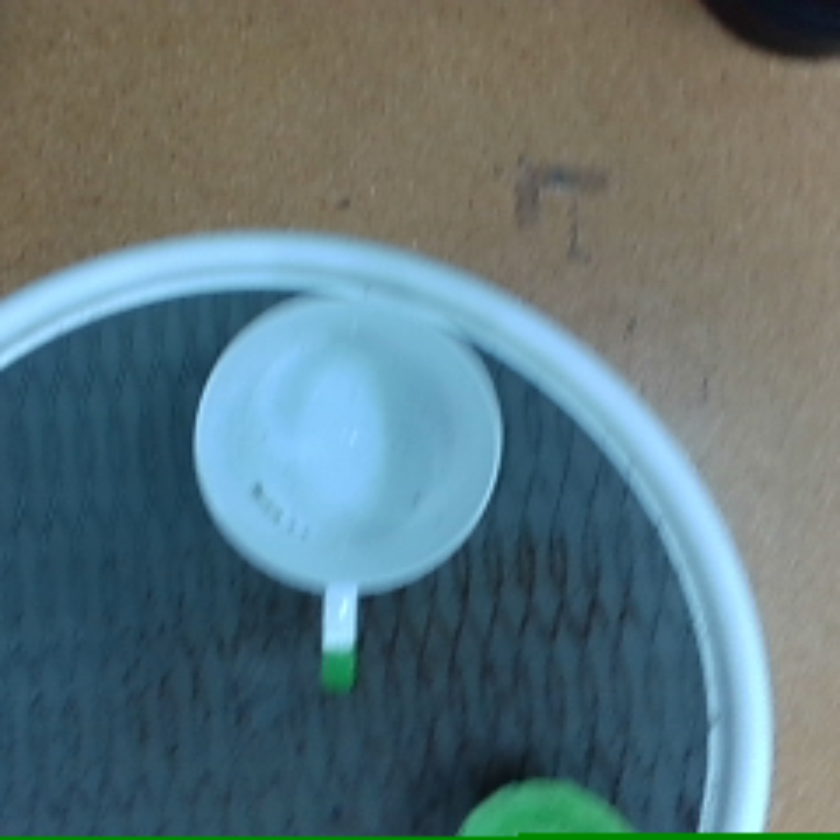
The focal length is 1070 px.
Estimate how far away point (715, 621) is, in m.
0.33
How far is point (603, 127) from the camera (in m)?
0.52
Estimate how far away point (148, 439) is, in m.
0.34
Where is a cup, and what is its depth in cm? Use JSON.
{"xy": [348, 439], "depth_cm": 32.1}
